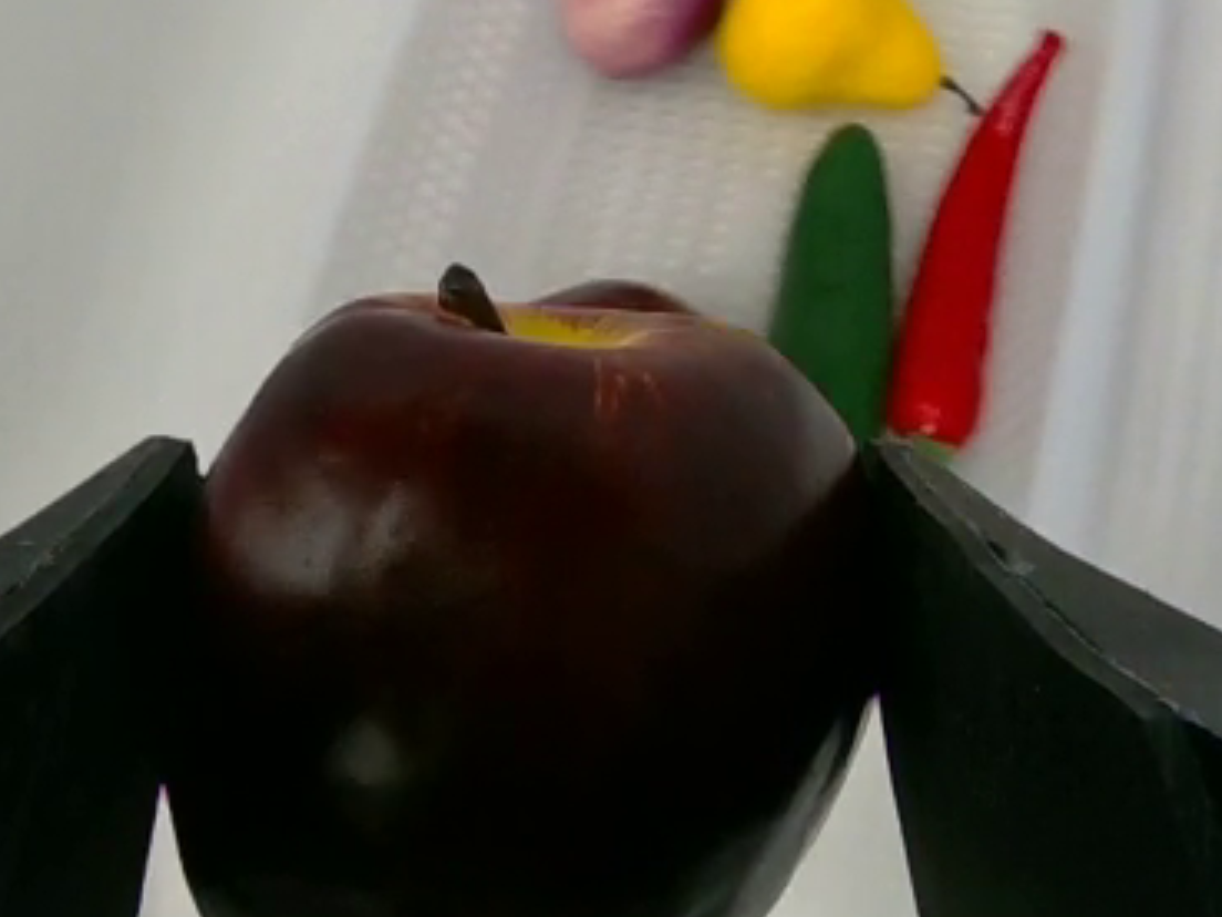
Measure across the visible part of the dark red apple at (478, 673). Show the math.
Physical span ≈ 6.3 cm
Edge pixels: (187, 635), (858, 723)
Apparent span = √((858 − 187)² + (723 − 635)²) = 677 px
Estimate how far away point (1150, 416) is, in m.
0.460
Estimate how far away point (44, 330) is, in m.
0.605
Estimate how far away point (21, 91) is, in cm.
67.0
